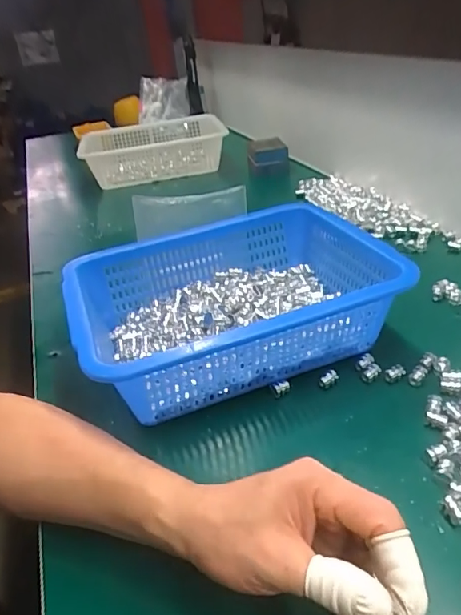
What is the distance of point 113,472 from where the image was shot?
0.315 metres

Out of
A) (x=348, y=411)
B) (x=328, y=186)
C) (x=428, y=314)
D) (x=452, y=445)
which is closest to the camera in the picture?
(x=452, y=445)

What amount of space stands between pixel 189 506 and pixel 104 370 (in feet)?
0.401

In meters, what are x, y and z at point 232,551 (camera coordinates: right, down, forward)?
(0.001, 0.126, 0.254)

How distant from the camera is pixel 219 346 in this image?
37.6 cm

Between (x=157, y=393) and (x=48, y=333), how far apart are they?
9.92 inches

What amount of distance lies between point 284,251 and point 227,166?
1.608 feet

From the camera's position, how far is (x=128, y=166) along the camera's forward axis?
3.306 ft

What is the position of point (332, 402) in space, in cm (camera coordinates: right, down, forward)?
(9.2, 8.5, 44.4)

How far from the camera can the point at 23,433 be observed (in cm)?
34.7

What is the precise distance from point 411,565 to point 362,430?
0.185 metres

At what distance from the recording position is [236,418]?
444mm

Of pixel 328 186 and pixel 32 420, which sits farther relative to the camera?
pixel 328 186

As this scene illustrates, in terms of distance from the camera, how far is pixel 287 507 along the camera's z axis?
10.16 inches

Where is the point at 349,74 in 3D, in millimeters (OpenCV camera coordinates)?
(197, -385, 814)

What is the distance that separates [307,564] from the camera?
0.245 metres

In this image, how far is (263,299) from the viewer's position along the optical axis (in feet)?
1.654

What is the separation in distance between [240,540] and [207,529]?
21 millimetres

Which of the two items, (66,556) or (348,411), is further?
(348,411)

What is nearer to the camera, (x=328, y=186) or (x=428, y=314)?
(x=428, y=314)

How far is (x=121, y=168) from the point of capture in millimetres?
985

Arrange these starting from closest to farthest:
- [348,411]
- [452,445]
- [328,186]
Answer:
[452,445]
[348,411]
[328,186]

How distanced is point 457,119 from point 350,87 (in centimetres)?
25.5
